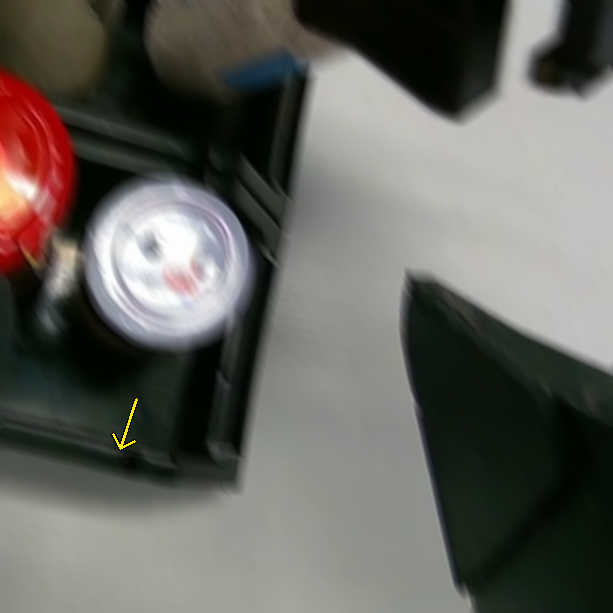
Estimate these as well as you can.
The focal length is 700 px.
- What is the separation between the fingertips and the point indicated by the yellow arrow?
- 4.8 inches
